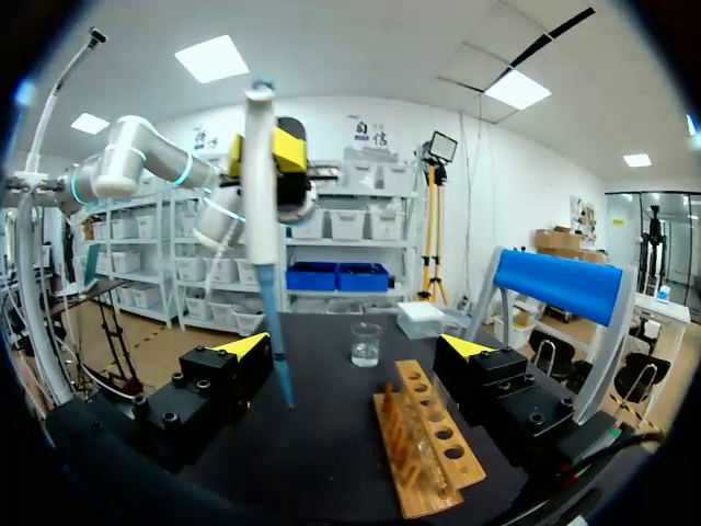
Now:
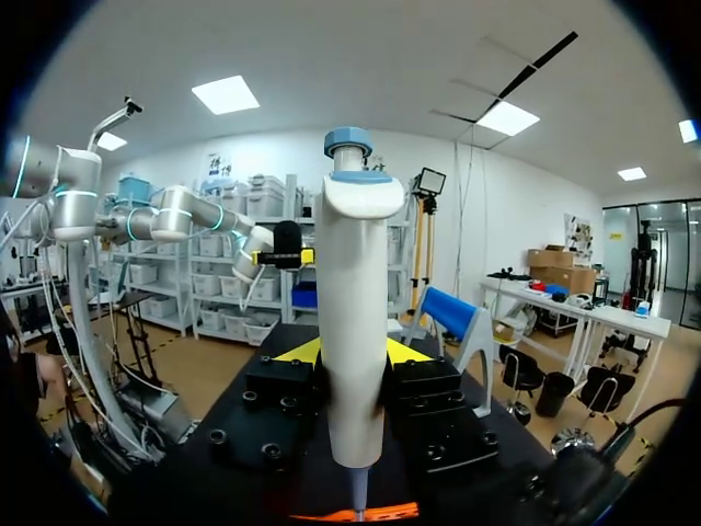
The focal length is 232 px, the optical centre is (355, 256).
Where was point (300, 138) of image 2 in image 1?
[294, 109]
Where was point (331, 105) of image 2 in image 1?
[329, 69]
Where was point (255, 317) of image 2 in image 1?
[246, 304]
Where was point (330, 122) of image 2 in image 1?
[327, 89]
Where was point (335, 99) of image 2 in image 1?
[334, 62]
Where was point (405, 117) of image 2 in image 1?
[410, 84]
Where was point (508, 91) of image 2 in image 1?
[521, 60]
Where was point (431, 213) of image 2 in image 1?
[440, 184]
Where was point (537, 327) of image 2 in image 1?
[546, 311]
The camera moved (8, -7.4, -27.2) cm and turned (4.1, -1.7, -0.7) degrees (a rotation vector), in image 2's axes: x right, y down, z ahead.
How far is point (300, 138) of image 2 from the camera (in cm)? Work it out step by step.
Match in image 1: (294, 109)
Lens distortion: too large to triangulate
Depth by eye ≈ 260.2 cm
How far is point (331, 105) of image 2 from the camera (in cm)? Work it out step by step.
Match in image 1: (329, 69)
Lens distortion: too large to triangulate
Depth by eye ≈ 211.9 cm
